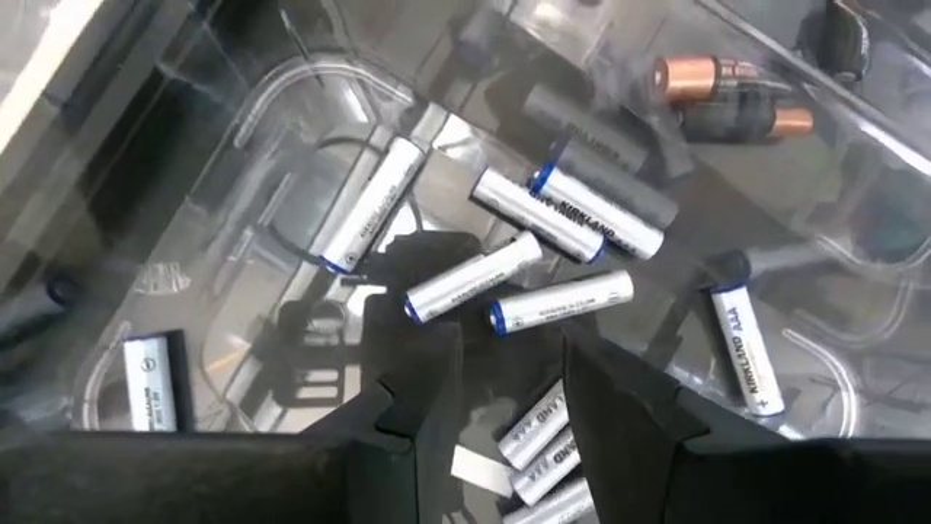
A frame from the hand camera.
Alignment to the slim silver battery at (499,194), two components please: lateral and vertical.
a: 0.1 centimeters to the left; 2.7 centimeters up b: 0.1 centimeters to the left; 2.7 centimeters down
a
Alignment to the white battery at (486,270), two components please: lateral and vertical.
0.5 centimeters to the left; 0.7 centimeters up
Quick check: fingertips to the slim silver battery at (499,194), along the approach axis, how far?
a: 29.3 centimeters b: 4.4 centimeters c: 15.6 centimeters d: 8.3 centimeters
b
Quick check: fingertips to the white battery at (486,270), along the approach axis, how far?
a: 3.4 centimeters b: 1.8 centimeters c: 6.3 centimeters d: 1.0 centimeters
a
